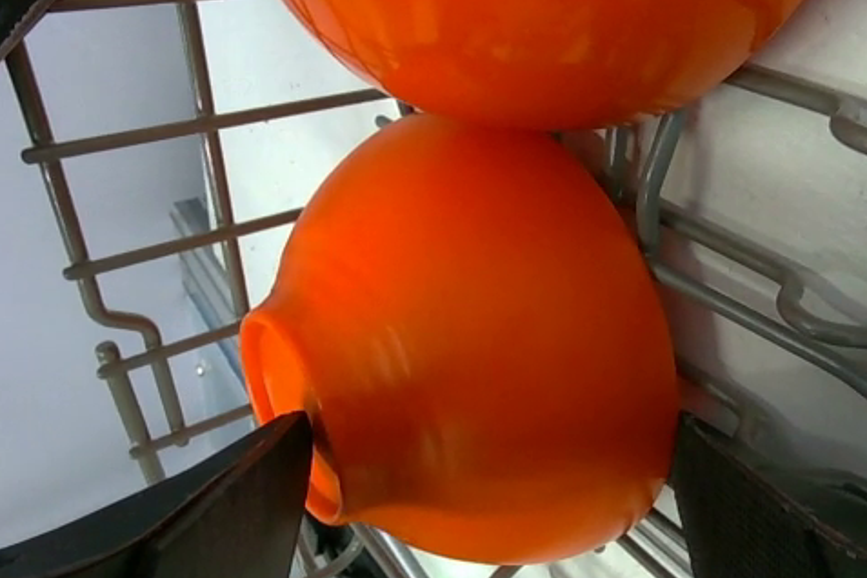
**What lateral correction lines the TCP up with the dish rack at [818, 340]? Report lengths in millimeters. Count right as positive.**
54

**How far is the fingertip position from the orange bowl at [460, 320]? Report lengths in millimeters.**
37

